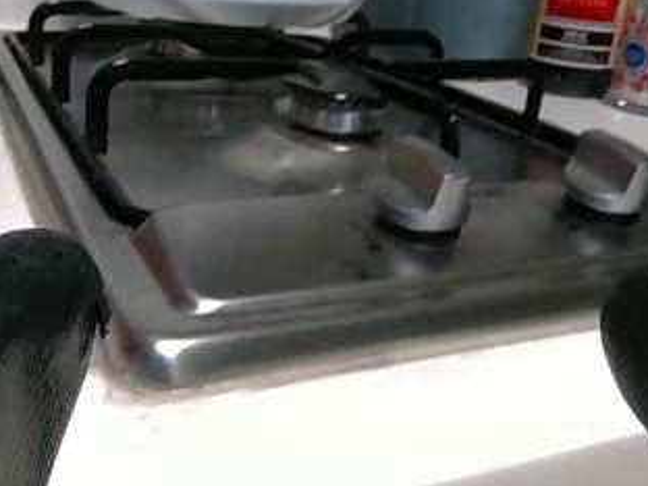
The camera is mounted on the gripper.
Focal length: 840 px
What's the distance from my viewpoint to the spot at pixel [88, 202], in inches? 11.1 inches
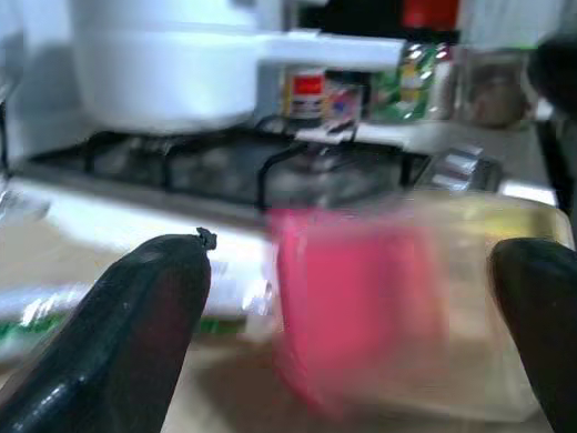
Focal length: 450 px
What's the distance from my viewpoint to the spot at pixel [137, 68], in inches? 16.5 inches
